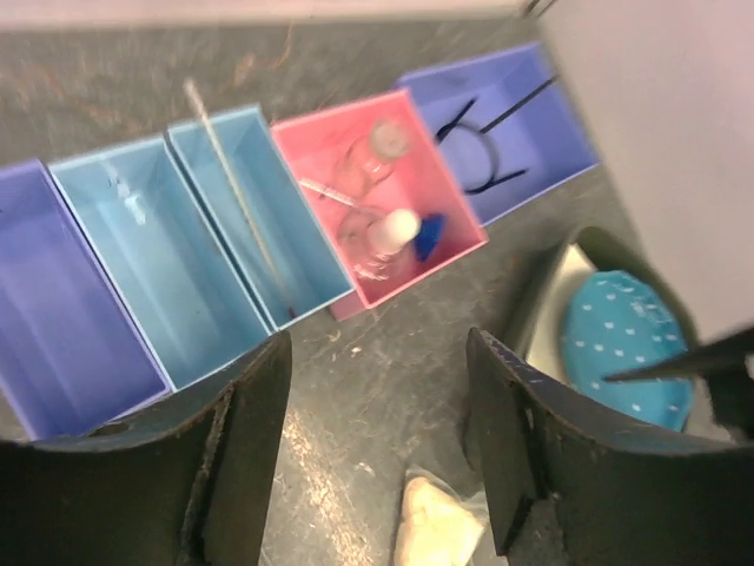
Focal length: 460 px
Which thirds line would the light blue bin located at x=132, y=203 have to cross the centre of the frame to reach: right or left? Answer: right
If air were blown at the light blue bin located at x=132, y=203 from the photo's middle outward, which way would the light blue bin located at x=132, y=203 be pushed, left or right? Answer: left
